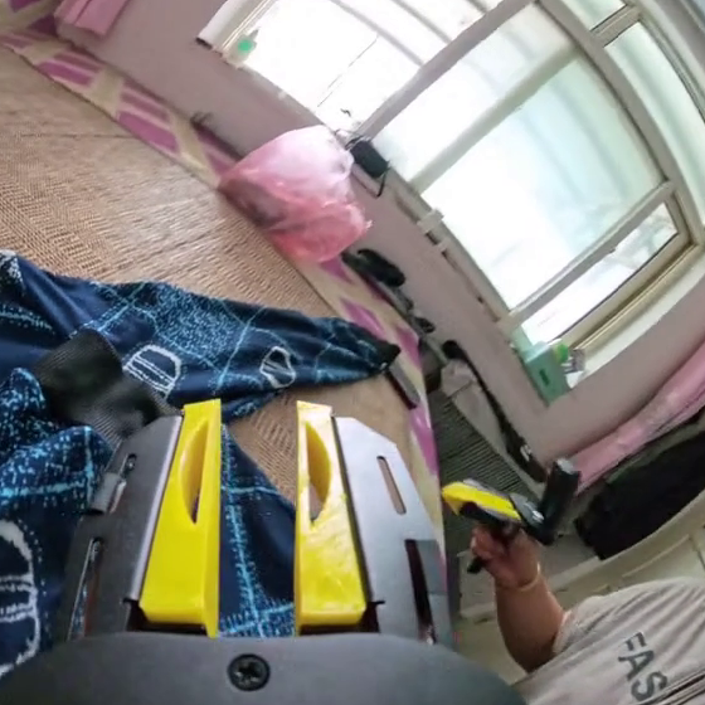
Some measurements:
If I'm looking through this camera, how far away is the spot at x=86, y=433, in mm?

151

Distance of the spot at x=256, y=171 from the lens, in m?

0.665

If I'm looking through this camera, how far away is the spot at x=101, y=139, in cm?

45.2

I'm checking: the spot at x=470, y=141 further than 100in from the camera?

Nope

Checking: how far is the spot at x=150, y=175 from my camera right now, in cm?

48.8

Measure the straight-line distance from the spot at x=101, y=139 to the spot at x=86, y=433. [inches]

23.0

